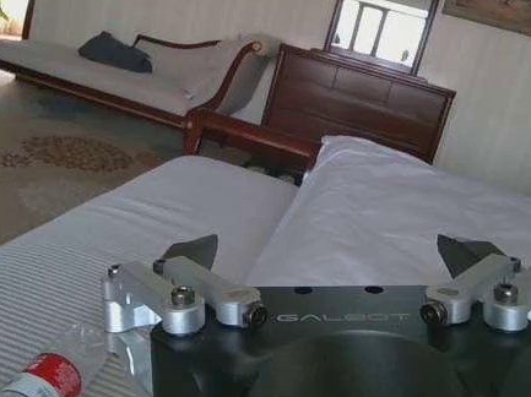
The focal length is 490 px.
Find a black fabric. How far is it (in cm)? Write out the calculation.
Pixel: (102, 48)
Edge pixels: (86, 42), (150, 60)
Apparent size = √((150 - 86)² + (60 - 42)²) = 66 px
Actual size ≈ 44.9 cm
Depth = focal length · actual size / apparent size = 490 · 44.9 / 66 = 333.3 cm
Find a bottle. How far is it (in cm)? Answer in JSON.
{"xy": [61, 371], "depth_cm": 49.7}
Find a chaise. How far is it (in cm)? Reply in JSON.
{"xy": [215, 75], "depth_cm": 300.0}
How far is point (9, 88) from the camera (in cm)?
349.2
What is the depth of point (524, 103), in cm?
342.6
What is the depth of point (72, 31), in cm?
378.2
